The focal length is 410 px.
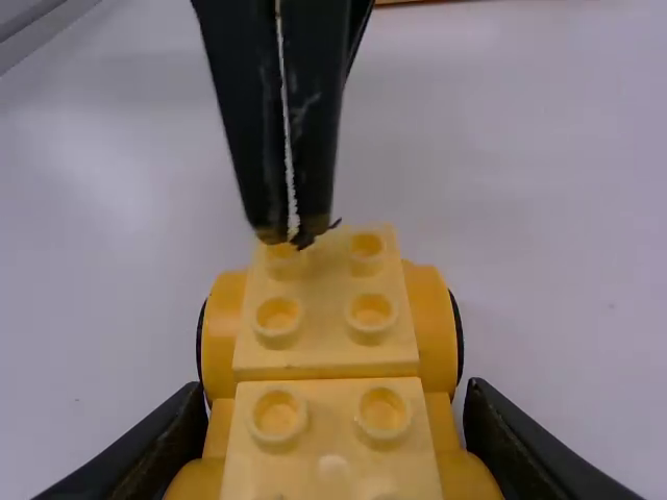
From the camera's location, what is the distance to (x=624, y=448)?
9.5 centimetres

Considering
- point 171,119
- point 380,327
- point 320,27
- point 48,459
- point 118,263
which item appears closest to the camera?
point 320,27

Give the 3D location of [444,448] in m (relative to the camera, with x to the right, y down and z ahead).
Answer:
(0.020, 0.035, 0.074)

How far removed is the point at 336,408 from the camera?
0.066m

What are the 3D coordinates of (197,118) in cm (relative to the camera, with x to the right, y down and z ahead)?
(-7.7, -7.6, 22.8)

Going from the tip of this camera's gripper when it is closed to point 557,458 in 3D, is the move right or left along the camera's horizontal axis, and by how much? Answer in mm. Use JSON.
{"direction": "right", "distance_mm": 32}

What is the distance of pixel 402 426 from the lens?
0.204 ft

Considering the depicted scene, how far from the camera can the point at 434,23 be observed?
307 mm

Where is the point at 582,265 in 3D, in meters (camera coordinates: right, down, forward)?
(0.082, 0.003, 0.134)

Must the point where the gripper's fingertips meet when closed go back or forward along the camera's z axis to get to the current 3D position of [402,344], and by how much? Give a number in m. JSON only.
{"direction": "back", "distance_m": 0.023}

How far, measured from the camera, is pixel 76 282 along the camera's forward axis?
0.479ft

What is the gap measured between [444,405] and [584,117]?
0.600ft

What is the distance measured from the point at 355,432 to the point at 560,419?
0.066 m

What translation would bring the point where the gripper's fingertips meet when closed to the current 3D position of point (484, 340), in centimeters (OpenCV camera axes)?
(4.2, -1.0, 2.3)

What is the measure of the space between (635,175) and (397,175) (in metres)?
0.096

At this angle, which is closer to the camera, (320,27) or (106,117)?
(320,27)

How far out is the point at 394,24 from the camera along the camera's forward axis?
0.312 metres

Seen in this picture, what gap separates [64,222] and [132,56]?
194 millimetres

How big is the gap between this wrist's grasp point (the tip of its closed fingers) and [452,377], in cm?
2.7

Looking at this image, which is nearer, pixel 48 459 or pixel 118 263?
pixel 48 459

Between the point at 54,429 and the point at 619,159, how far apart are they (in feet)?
0.737

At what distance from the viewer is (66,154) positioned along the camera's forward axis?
0.690ft

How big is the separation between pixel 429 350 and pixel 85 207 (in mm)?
163

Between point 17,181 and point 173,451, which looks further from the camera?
point 17,181

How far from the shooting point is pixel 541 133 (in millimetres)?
191

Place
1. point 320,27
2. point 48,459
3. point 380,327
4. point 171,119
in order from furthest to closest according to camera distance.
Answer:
point 171,119
point 48,459
point 380,327
point 320,27

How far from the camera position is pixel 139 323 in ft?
0.430
